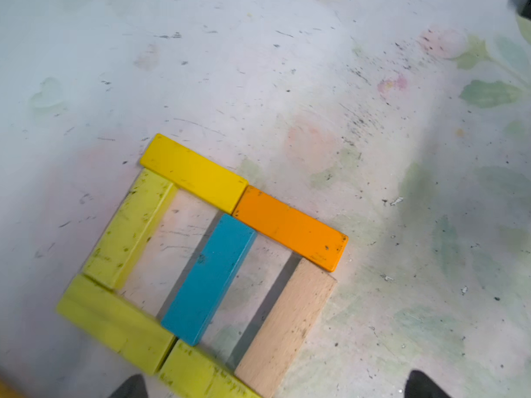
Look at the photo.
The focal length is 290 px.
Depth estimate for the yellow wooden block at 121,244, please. About 22.7 centimetres from the camera.
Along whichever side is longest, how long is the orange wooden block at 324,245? It measures roughly 8.8 centimetres.
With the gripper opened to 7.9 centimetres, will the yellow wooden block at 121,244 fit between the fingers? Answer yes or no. Yes.
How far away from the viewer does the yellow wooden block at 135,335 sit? Depth: 20.9 centimetres.
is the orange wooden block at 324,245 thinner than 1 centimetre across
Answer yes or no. No.
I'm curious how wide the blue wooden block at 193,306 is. Probably around 3.1 centimetres.
